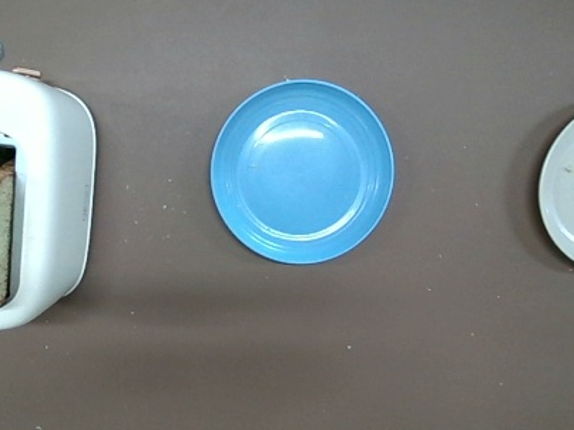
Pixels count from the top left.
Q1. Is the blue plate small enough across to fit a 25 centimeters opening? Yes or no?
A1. Yes

